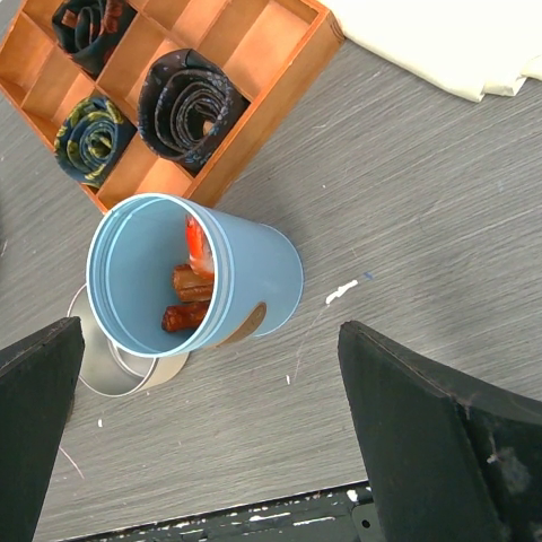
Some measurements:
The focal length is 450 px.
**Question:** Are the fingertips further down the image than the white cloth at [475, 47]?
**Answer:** yes

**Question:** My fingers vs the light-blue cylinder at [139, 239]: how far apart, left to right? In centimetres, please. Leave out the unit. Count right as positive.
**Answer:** -5.4

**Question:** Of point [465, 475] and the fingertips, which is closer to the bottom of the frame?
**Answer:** point [465, 475]

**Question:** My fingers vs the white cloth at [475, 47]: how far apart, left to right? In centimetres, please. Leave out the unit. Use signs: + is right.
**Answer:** +18.7

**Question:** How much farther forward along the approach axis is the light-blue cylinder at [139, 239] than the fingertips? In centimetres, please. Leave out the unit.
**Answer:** 14.8

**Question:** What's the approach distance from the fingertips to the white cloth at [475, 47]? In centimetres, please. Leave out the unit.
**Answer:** 24.3

